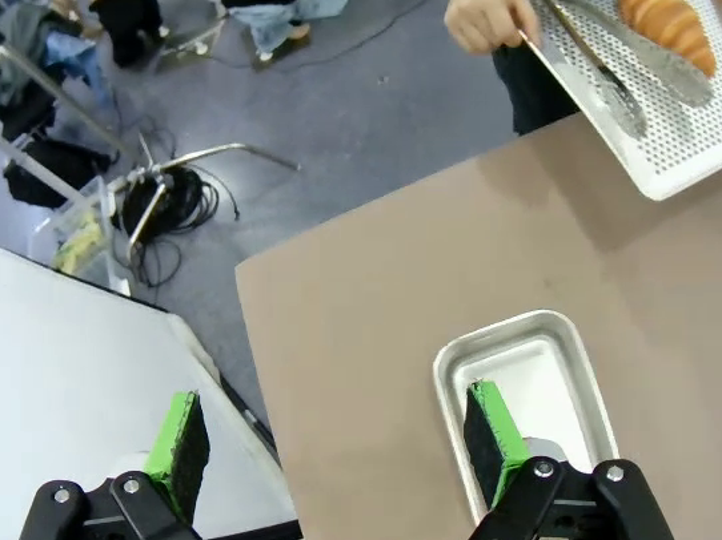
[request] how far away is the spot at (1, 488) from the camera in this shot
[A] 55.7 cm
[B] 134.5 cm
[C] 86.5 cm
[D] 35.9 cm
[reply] [A]
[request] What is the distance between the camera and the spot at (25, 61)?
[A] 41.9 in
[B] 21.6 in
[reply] [A]
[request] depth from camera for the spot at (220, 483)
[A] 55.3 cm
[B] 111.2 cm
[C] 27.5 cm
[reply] [B]
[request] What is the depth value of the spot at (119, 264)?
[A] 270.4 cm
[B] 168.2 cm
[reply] [B]
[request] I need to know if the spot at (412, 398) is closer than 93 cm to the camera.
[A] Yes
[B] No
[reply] [A]
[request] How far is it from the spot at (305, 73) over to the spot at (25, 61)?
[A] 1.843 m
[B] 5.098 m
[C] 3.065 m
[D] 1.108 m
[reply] [D]
